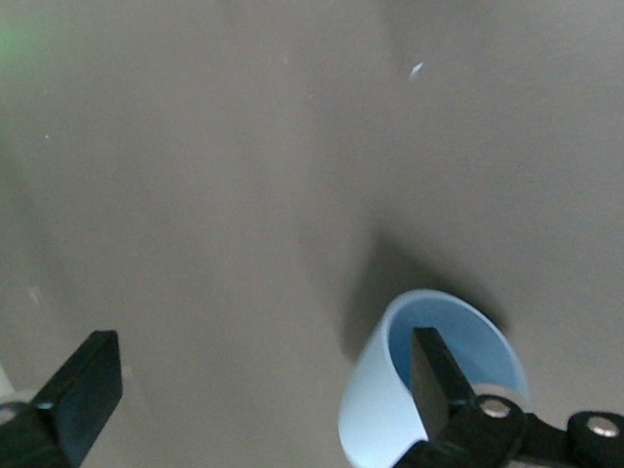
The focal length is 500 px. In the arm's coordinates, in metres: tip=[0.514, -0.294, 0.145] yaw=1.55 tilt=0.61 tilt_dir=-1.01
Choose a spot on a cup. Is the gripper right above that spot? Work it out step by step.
Cup: pixel (378, 423)
Where the gripper would land: (403, 199)
Offset right in the image: about 0.022 m (as if seen from straight overhead; perspective puts the point's pixel left of the landing spot)
Offset up in the image: about -0.075 m
Image right, in the arm's axes = (cos(yaw), sin(yaw)) = (cos(1.55), sin(1.55)) = (0.021, 1.000)
Image up, in the arm's axes = (-sin(yaw), cos(yaw)) = (-1.000, 0.021)
Move = offset right * image right + offset up * image up = 0.022 * (0.021, 1.000) + (-0.075) * (-1.000, 0.021) = (0.075, 0.020) m
Target = tip + move = (0.514, -0.294) + (0.075, 0.020) = (0.589, -0.274) m
Length of the move = sqrt(0.075^2 + 0.020^2) = 0.078 m
Lined up (within 0.02 m)? 0.078 >= 0.02, so no
